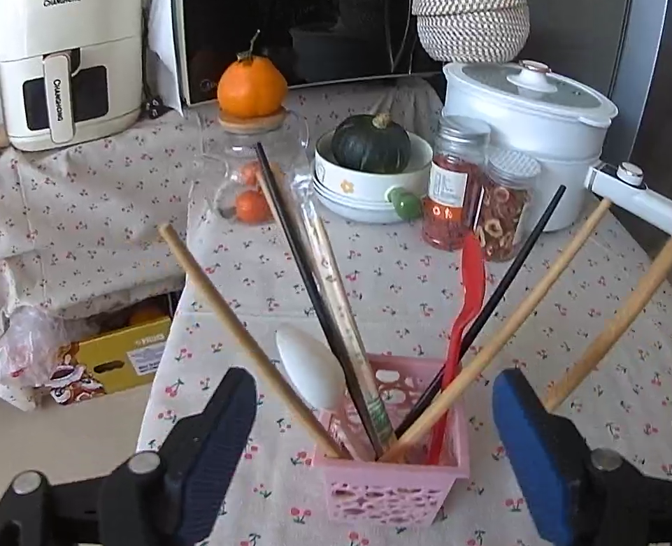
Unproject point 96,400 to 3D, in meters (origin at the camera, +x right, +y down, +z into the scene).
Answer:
(-0.429, 0.225, 0.654)

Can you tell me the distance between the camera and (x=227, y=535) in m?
0.240

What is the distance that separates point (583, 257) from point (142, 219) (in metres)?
0.619

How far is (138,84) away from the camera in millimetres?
549

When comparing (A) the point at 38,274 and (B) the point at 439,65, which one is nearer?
(A) the point at 38,274

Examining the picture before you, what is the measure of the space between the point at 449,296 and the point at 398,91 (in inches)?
18.04

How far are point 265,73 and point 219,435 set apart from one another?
431 mm

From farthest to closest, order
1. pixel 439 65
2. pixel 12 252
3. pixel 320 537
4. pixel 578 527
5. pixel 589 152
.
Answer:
pixel 439 65, pixel 12 252, pixel 589 152, pixel 320 537, pixel 578 527

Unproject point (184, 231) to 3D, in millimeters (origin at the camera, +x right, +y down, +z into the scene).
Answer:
(-241, -64, 652)

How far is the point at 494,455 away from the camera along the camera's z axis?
28.8 cm

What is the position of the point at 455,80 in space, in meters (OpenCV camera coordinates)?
(0.138, -0.227, 0.457)

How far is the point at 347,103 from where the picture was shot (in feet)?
2.238

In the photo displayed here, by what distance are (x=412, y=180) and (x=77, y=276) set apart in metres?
0.499

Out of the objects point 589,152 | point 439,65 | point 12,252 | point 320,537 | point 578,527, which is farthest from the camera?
point 439,65

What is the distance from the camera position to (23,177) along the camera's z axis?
0.478 meters

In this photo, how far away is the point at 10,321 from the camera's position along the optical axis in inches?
19.58

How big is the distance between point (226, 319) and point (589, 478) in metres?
0.116

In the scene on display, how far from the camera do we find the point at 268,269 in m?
0.451

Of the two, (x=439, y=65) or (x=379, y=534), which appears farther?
(x=439, y=65)

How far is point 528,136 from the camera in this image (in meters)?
0.417

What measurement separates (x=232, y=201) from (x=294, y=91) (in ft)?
0.804

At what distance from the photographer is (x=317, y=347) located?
21.2 cm

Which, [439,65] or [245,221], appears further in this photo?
[439,65]
